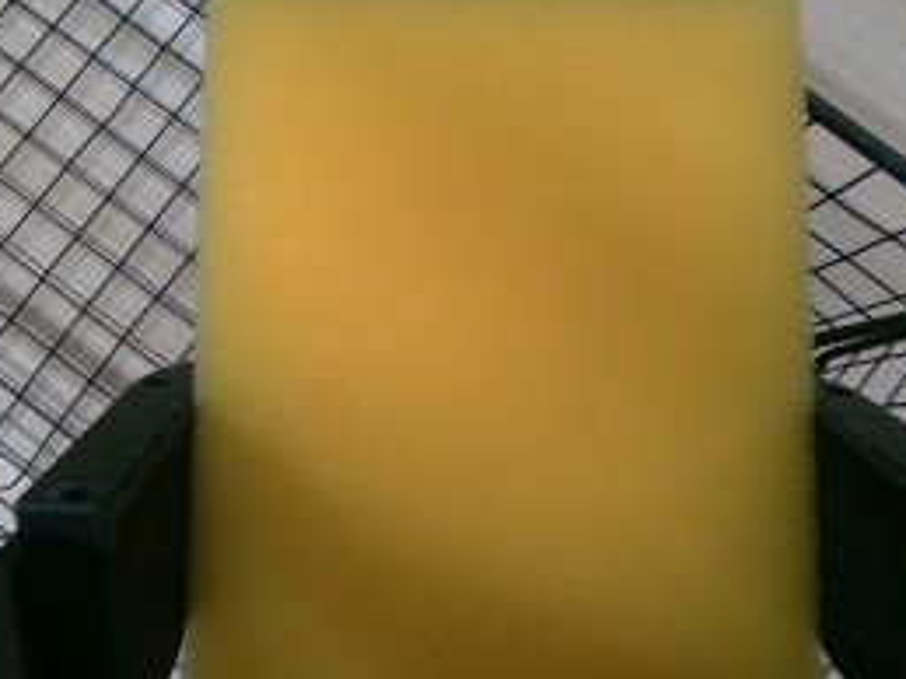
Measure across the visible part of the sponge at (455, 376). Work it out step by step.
True span ≈ 6.4 cm
Opposite edges: (197, 376), (809, 376)
Span in pixels = 809 - 197 = 612 px
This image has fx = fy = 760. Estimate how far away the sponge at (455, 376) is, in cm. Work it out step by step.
Distance from the camera = focal length * true span / span in pixels = 760 * 6.4 / 612 = 7.9 cm
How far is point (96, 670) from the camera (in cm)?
6.5
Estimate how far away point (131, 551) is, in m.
0.066
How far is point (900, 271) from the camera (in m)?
0.194
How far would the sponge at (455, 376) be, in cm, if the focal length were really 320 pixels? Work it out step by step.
Distance from the camera = focal length * true span / span in pixels = 320 * 6.4 / 612 = 3.3 cm
